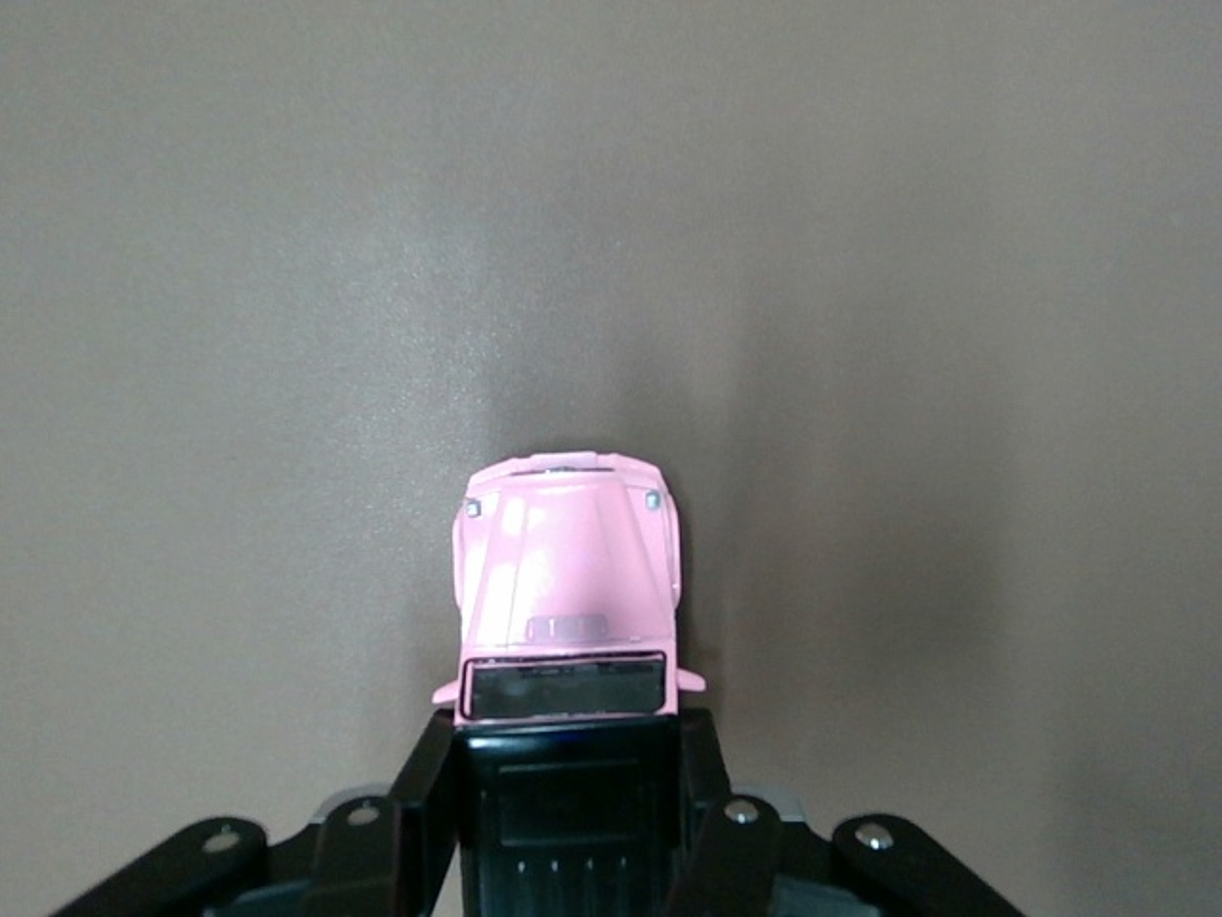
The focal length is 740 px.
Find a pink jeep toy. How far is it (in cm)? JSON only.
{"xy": [566, 539], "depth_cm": 15.6}
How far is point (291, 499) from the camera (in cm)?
18.3
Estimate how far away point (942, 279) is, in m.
0.188
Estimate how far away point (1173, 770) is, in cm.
19.1
